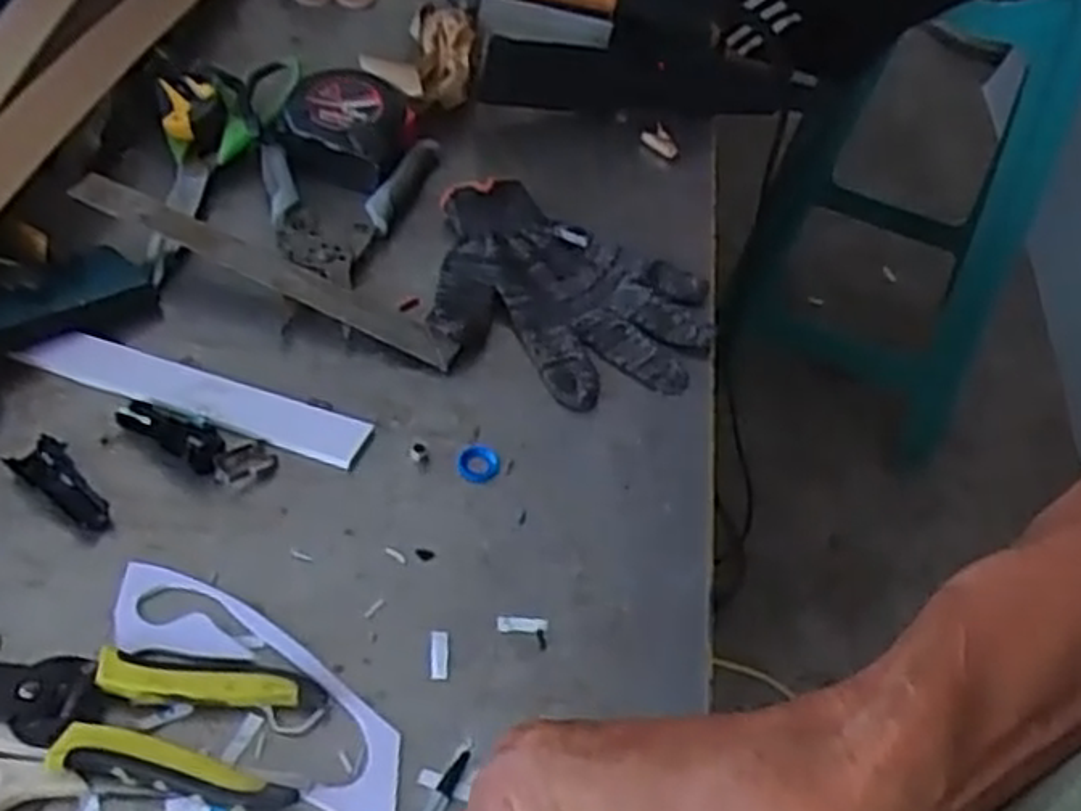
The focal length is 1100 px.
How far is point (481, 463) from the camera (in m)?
0.602
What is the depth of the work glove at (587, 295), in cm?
68.3
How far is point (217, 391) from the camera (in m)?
0.606
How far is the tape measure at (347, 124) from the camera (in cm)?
75.8
